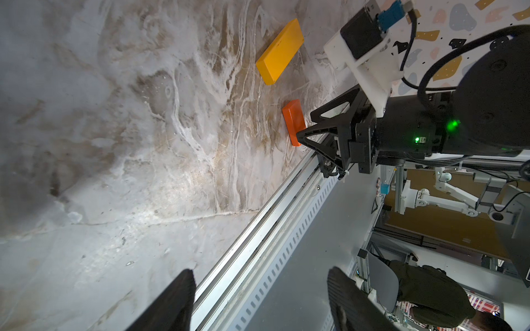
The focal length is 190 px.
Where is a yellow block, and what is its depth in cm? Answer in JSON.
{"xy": [273, 62], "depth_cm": 23.0}
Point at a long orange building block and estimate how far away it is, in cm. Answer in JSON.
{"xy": [293, 115], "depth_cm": 27.4}
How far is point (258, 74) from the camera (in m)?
0.235
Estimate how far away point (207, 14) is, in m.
0.180
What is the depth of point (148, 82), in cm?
15.3
